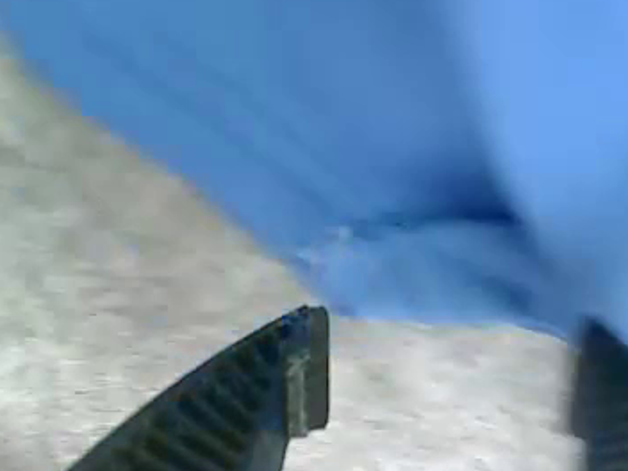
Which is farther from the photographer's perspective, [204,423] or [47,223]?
[47,223]

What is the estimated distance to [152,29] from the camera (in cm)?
13.6

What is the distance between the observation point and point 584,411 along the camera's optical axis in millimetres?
104

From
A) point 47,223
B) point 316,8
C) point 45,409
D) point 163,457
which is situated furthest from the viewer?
point 45,409

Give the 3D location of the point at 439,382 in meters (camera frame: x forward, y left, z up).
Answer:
(0.182, -0.029, -0.033)

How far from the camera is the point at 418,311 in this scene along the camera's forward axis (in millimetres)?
157

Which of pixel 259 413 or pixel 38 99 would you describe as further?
pixel 38 99

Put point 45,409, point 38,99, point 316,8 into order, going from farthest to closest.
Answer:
point 45,409, point 38,99, point 316,8

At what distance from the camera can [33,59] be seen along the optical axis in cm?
14.4

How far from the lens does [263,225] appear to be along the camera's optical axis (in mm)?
159

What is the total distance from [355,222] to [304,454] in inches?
3.16

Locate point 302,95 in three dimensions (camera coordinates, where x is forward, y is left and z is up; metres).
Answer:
(0.139, 0.002, 0.024)

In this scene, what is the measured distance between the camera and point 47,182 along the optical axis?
0.531 ft

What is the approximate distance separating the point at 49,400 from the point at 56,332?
0.03 meters

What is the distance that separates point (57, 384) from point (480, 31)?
140mm

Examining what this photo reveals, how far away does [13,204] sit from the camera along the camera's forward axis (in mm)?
167

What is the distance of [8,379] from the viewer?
20.7 centimetres

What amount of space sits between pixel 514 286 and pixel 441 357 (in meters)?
0.04

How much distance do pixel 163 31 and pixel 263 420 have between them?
6.7 cm

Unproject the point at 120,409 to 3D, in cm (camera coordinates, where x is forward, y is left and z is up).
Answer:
(21.0, 4.8, -4.3)

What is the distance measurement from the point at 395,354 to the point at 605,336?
0.06 meters

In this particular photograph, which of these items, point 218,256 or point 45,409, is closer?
point 218,256

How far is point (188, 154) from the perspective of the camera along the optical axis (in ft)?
0.50
